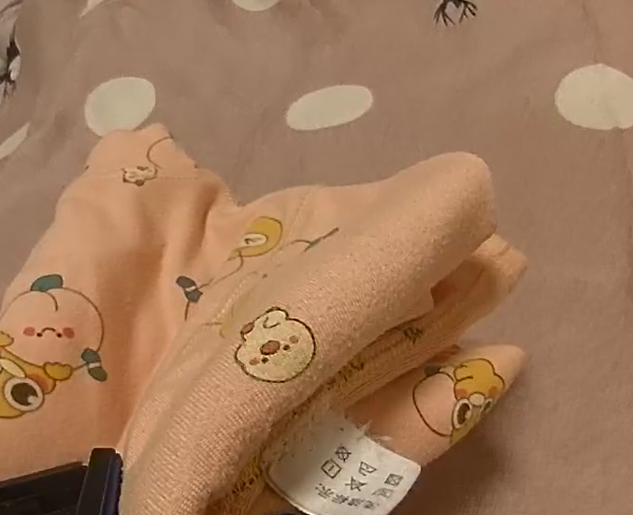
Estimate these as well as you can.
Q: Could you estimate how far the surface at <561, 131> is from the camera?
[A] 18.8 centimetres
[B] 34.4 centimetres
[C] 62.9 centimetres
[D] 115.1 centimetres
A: B
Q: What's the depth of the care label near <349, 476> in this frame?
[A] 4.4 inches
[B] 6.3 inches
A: A
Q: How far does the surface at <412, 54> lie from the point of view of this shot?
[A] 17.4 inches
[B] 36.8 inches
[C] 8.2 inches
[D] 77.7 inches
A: A
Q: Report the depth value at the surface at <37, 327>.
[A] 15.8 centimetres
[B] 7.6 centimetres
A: A
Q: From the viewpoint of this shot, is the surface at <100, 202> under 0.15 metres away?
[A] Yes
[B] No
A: B
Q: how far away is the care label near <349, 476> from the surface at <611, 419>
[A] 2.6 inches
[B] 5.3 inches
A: B
